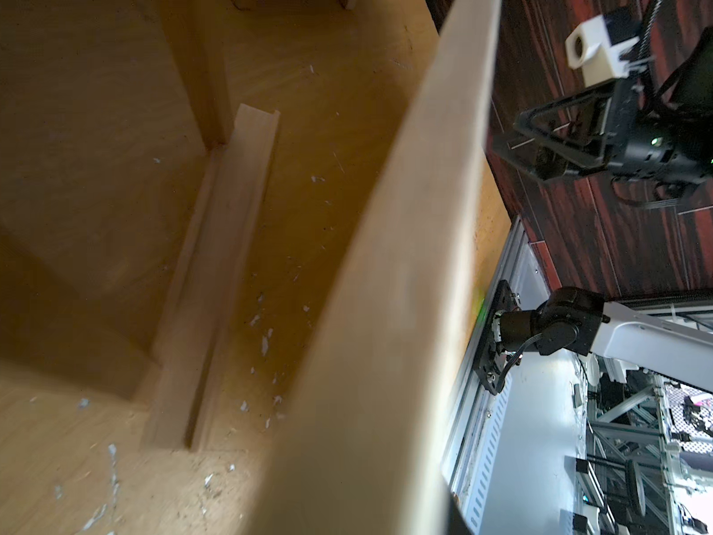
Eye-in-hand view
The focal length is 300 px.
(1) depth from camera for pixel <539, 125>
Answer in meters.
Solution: Its depth is about 0.280 m.
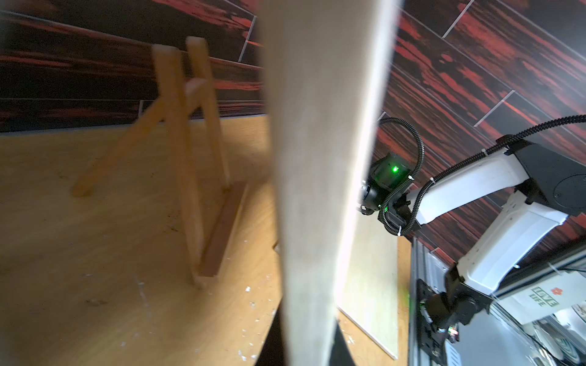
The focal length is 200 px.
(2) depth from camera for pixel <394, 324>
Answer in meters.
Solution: Its depth is about 0.442 m.
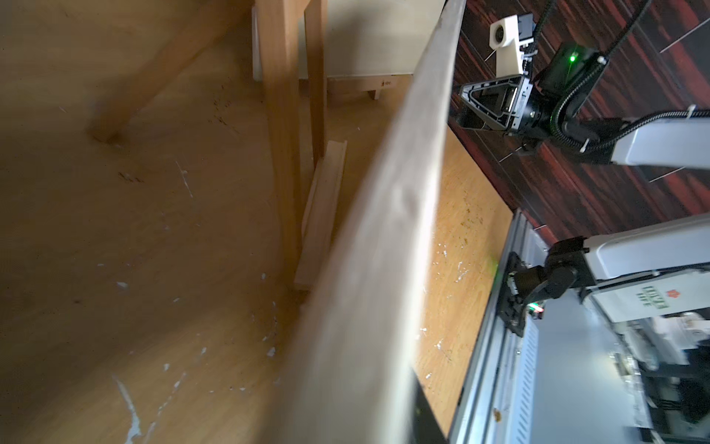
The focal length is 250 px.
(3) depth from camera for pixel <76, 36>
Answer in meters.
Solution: Its depth is about 0.258 m.
